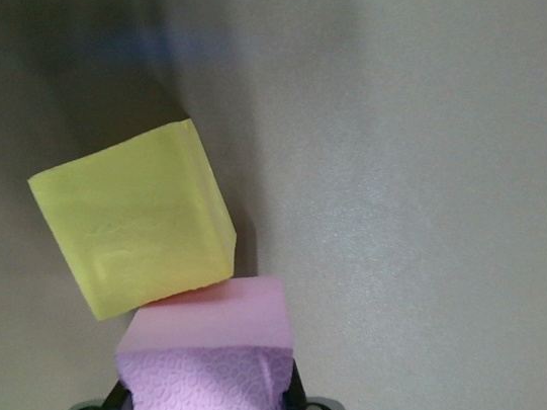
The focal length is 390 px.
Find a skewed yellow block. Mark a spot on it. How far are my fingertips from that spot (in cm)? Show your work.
Where the fingertips would meet: at (213, 375), depth ≈ 16.4 cm
Skewed yellow block: at (137, 215), depth ≈ 14.1 cm
Ahead = object depth − fingertip depth = 14.1 − 16.4 = -2.3 cm
Right of the fingertips ≈ -2.6 cm
Down from the fingertips ≈ -6.6 cm
Straight-line distance = √(ahead² + right² + down²) = √((-2.3)² + (-2.6)² + (-6.6)²) = 7.5 cm
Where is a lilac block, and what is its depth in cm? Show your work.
Position in the image: (203, 356)
Opposite edges: (121, 377), (290, 374)
Size in the image = √((290 − 121)² + (377 − 374)²) = 169 px
Real size ≈ 5.5 cm
Distance from the camera = focal length × real size / size in the image = 390 × 5.5 / 169 = 12.7 cm
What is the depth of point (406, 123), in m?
0.189
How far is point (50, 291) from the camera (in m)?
0.218
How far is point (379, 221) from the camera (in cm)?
20.3
